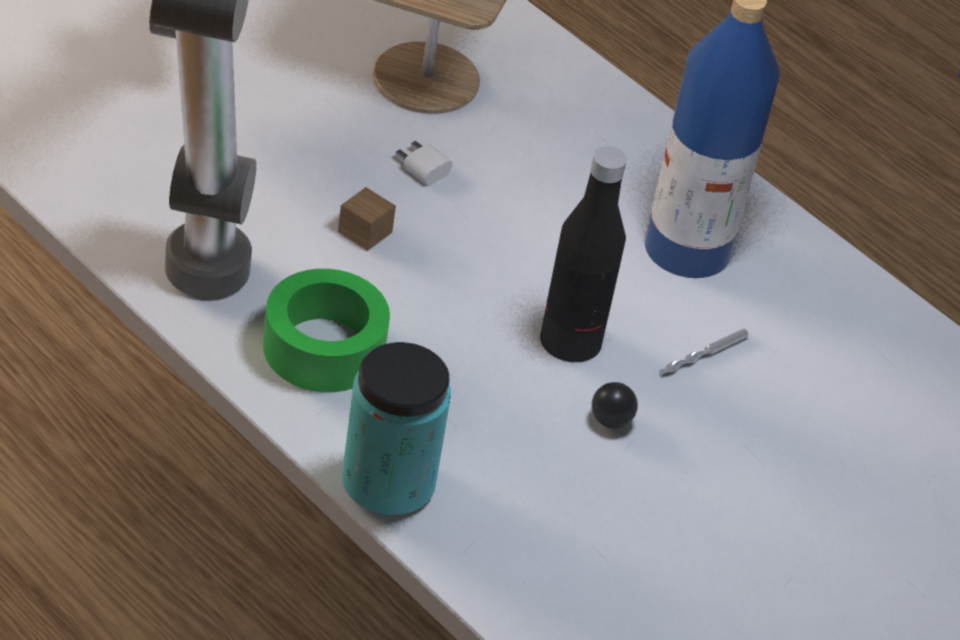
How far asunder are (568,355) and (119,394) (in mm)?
1066

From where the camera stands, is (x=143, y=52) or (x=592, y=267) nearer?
(x=592, y=267)

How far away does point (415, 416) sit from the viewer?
2.05 meters

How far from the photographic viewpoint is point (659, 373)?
90.62 inches

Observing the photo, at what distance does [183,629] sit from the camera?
2.94 m

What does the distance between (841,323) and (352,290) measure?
1.602 ft

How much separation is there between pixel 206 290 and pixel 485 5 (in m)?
0.40

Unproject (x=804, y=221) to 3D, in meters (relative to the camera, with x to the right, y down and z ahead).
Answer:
(0.331, -0.100, 2.487)

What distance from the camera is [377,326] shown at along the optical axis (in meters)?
2.23

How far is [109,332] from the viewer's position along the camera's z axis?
129.11 inches

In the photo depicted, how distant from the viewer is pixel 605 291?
2244 millimetres

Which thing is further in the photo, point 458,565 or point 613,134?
point 613,134

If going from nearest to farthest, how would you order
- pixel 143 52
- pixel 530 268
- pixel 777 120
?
pixel 530 268, pixel 143 52, pixel 777 120

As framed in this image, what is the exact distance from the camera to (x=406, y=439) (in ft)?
6.77

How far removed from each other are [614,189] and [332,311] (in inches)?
12.03

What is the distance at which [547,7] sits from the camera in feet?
12.84

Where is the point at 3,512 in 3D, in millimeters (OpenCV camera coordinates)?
(-593, 240, 3036)
